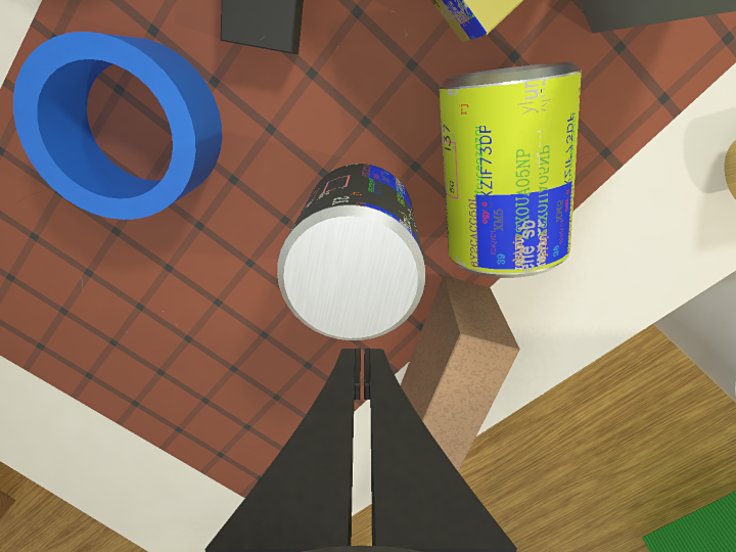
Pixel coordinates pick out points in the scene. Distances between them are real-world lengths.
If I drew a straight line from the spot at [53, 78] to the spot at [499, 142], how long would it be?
about 9.6 inches
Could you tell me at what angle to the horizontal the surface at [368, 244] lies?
about 0 degrees
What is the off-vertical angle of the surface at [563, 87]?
about 57 degrees
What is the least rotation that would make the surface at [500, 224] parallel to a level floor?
about 19 degrees
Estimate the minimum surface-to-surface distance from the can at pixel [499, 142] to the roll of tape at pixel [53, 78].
about 5.5 inches
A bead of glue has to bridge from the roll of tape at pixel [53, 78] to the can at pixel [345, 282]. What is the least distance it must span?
about 2.6 inches
